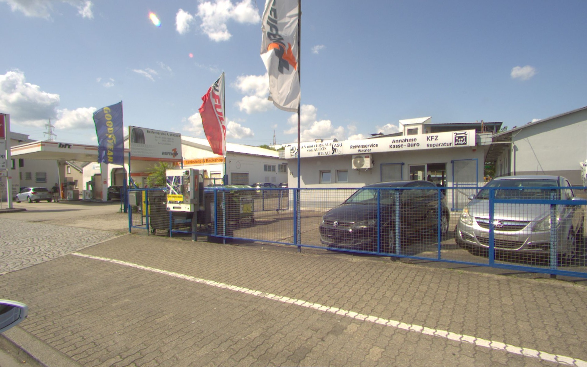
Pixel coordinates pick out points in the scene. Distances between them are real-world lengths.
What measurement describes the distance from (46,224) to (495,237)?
1462cm

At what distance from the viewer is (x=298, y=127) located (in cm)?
602

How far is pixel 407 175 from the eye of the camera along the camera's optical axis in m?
13.9

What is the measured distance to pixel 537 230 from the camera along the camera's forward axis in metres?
4.76

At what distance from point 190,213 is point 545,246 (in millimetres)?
7045

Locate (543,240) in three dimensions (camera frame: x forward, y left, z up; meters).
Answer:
(4.15, -3.45, -0.68)

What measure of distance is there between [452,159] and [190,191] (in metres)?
11.0

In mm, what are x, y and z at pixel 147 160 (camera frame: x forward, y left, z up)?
(9743, 4753, 901)

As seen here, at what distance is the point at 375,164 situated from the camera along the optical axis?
14.7 meters

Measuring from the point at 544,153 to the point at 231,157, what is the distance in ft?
93.8

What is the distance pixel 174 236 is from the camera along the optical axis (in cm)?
897

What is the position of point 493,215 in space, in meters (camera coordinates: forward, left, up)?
(5.15, -3.42, -0.44)

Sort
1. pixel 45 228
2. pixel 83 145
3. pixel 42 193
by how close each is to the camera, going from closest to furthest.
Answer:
1. pixel 45 228
2. pixel 83 145
3. pixel 42 193

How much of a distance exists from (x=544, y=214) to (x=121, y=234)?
33.1 ft

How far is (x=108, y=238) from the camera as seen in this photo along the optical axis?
830 cm

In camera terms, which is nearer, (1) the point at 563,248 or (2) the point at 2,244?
(1) the point at 563,248

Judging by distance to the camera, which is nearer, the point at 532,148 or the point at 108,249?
the point at 108,249

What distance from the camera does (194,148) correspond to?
32.2m

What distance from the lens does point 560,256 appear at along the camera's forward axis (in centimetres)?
397

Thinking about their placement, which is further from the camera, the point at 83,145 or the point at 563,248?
the point at 83,145

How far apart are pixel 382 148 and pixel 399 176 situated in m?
1.53

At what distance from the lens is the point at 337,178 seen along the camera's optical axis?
15.8 meters

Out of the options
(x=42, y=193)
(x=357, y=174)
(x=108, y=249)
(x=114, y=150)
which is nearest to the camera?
(x=108, y=249)
